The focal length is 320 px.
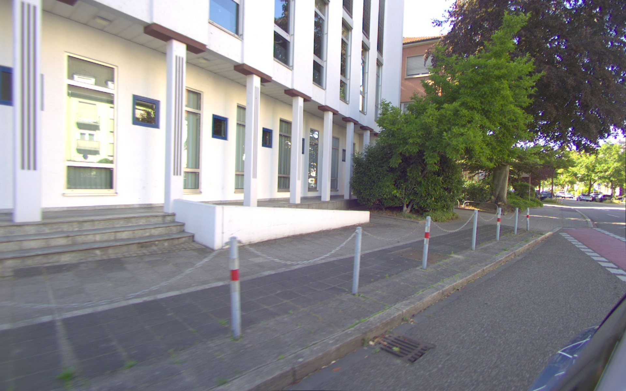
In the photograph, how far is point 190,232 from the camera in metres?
6.40

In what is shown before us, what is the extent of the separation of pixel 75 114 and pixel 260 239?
4.52 m

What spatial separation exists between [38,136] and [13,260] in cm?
283

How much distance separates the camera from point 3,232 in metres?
4.69

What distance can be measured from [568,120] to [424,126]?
9.38m

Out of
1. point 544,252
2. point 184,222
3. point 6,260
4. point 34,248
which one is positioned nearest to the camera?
point 6,260

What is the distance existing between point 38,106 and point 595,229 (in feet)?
61.5

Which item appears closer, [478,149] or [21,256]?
[21,256]

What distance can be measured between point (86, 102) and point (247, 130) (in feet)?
11.8

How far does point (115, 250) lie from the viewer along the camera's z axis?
17.1 feet

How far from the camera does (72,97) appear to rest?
6.57m

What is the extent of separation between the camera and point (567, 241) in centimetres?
993

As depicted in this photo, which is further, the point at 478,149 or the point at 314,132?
the point at 314,132

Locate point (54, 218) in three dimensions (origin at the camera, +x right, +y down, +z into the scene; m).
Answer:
(-4.26, 0.44, 5.43)

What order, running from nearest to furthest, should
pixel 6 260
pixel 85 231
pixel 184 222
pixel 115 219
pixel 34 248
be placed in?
pixel 6 260, pixel 34 248, pixel 85 231, pixel 115 219, pixel 184 222

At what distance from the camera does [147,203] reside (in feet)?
25.4

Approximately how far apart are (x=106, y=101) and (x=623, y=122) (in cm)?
2142

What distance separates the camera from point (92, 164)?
680 cm

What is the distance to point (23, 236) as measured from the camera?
4757 millimetres

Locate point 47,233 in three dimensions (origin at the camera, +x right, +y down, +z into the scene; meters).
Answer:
(-4.03, 0.61, 4.98)

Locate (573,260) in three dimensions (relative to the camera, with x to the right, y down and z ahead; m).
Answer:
(5.86, 1.47, 7.17)

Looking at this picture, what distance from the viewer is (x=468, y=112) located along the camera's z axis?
33.9 feet

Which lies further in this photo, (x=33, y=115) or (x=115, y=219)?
(x=115, y=219)
